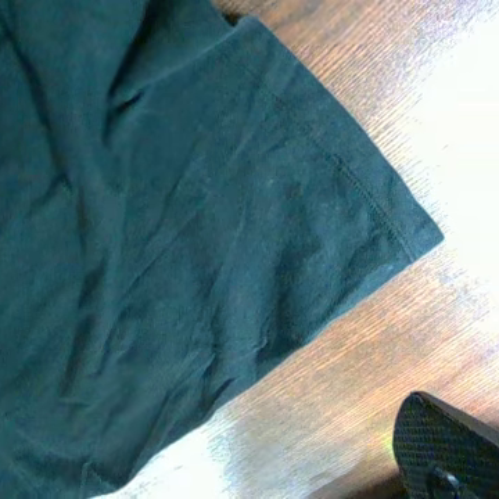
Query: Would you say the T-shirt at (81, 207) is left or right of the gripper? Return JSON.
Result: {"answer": "left"}
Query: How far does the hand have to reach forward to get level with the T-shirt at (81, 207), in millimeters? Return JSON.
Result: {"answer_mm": 208}
